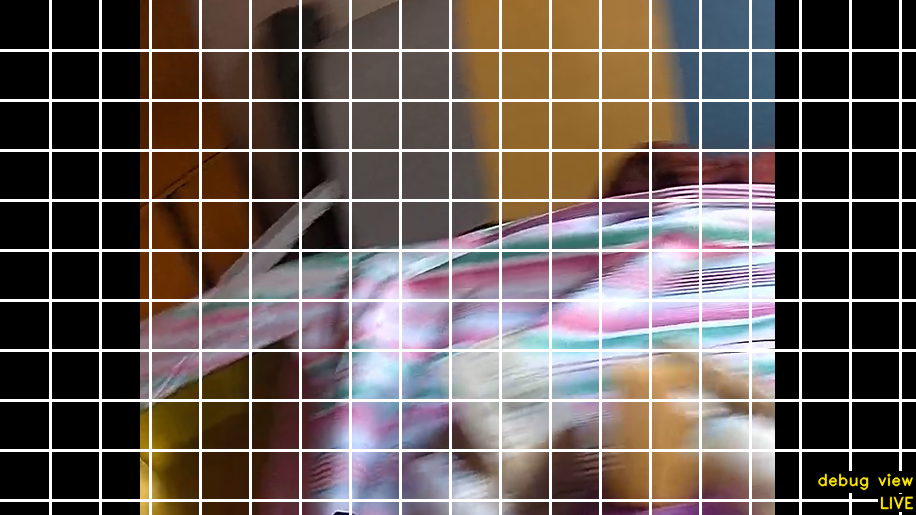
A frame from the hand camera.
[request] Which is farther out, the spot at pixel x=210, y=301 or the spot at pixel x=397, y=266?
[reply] the spot at pixel x=210, y=301
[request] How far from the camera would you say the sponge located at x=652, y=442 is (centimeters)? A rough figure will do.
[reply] 20 centimeters
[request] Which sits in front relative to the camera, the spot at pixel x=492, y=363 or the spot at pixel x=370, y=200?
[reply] the spot at pixel x=492, y=363
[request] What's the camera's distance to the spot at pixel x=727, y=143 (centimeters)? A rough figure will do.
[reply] 84 centimeters
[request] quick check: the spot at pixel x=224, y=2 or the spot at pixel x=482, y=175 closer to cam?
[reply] the spot at pixel x=482, y=175
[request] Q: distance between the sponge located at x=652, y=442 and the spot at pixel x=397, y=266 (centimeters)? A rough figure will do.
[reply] 40 centimeters
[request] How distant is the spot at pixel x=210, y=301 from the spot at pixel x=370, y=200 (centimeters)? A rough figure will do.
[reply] 52 centimeters
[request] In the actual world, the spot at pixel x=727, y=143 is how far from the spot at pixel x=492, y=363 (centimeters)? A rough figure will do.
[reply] 77 centimeters
